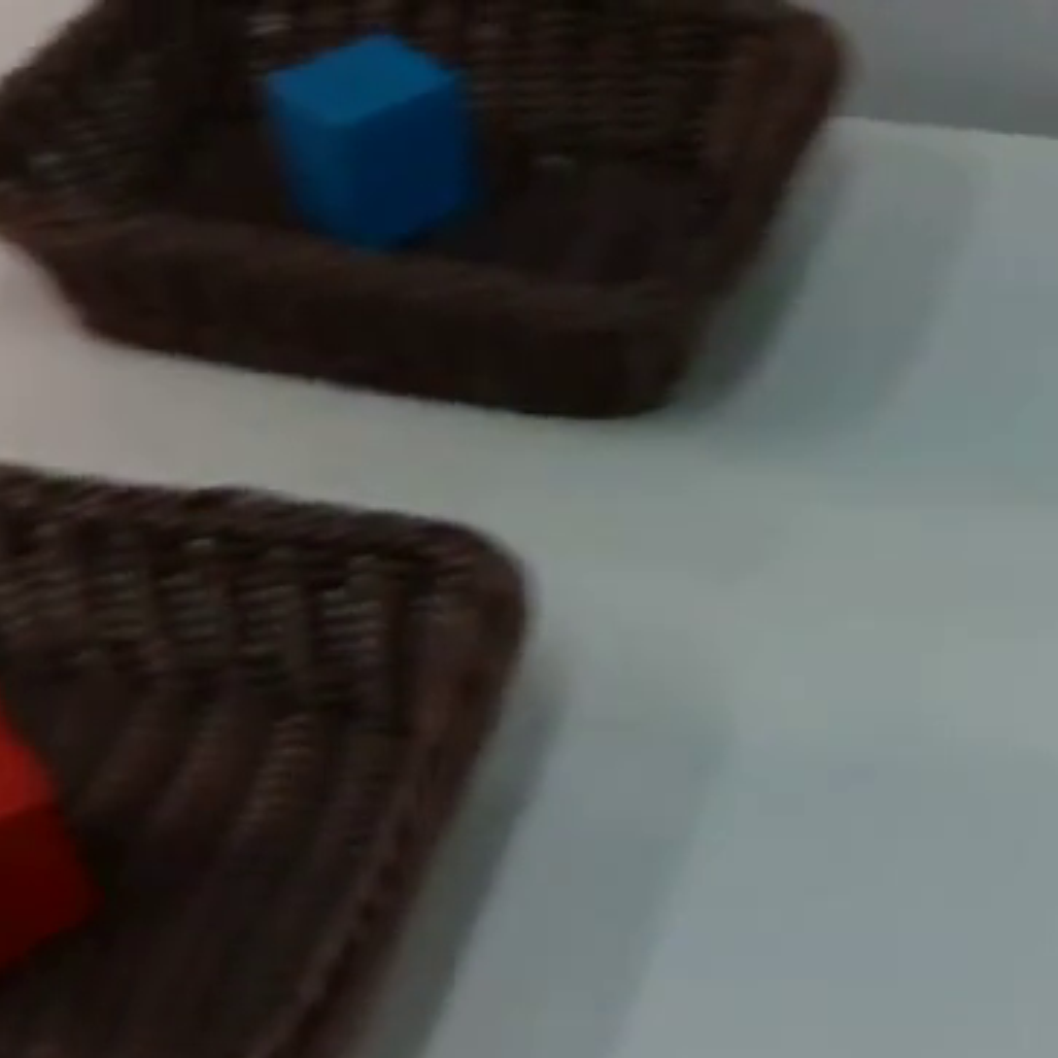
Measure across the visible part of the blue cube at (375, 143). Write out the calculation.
Physical size ≈ 6.9 cm
Endpoints: (288, 173), (467, 113)
Size in the image = √((467 − 288)² + (173 − 113)²) = 189 px
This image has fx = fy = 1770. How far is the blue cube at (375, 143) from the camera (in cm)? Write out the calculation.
Distance from the camera = focal length × physical size ÷ size in the image = 1770 × 6.9 ÷ 189 = 64.6 cm
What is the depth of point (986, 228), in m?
0.68
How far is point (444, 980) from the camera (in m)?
0.46
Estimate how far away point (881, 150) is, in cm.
71.8
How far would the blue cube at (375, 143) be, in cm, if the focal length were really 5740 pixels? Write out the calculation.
Distance from the camera = focal length × physical size ÷ size in the image = 5740 × 6.9 ÷ 189 = 209.6 cm
